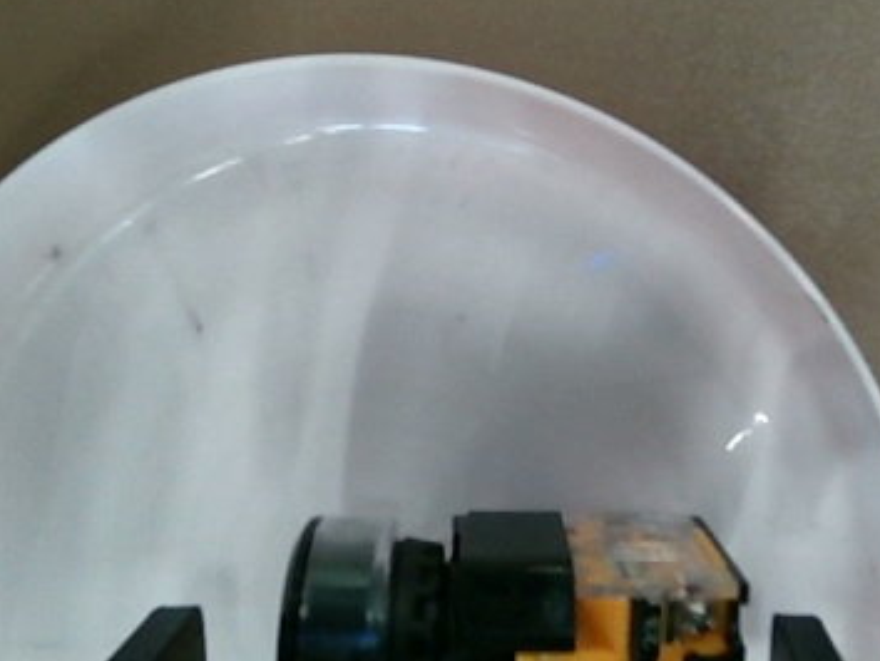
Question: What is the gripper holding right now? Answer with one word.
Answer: Nothing

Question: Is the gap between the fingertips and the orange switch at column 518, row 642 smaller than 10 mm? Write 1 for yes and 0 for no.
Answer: 0

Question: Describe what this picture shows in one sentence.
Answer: A black and orange electrical-looking part with a clear cover lies on a shiny white round plate on a brown surface, with dark gripper tips at the bottom edge.

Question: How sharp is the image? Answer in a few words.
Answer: Slightly blurry and grainy

